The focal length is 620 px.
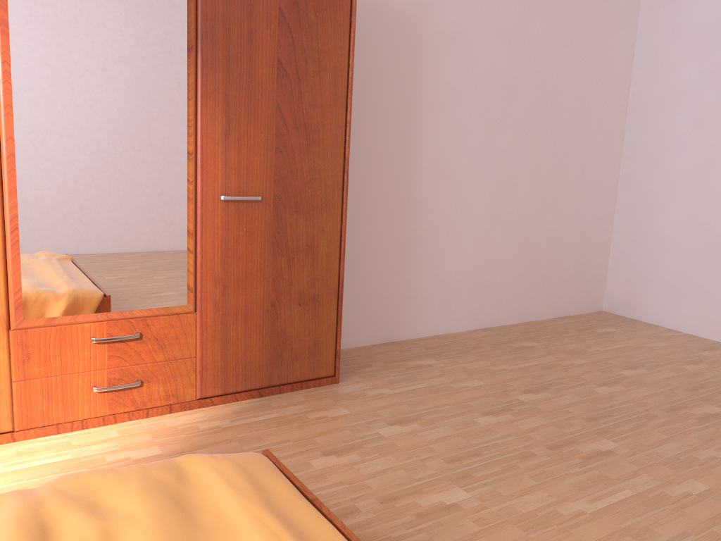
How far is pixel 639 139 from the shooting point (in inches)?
180

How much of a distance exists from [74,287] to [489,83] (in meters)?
2.70

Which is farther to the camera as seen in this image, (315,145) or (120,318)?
(315,145)

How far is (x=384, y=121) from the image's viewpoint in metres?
3.49

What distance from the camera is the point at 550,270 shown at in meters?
4.49

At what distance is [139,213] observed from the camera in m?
2.40

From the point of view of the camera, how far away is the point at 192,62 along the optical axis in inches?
94.9

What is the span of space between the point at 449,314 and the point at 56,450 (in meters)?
2.46

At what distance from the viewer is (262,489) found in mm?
1465

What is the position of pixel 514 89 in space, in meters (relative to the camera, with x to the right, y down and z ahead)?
(0.98, -1.15, 3.98)

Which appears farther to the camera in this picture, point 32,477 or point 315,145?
point 315,145

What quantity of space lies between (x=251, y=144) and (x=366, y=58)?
109cm

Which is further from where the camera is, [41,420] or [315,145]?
[315,145]

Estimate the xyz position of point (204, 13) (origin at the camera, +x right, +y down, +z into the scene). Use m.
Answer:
(-0.60, -0.99, 2.40)

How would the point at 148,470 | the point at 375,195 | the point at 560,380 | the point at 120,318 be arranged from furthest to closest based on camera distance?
the point at 375,195 > the point at 560,380 > the point at 120,318 > the point at 148,470

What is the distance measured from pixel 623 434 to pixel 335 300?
139 centimetres

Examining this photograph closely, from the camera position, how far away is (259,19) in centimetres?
252

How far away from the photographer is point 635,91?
4.57m

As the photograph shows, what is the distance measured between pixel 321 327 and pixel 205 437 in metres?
0.77

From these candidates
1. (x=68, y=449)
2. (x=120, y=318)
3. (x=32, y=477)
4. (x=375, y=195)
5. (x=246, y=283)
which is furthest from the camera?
(x=375, y=195)

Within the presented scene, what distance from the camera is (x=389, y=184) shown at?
358 cm

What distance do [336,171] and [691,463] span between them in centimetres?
188

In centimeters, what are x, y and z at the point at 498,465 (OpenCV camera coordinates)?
(51, 72, 232)
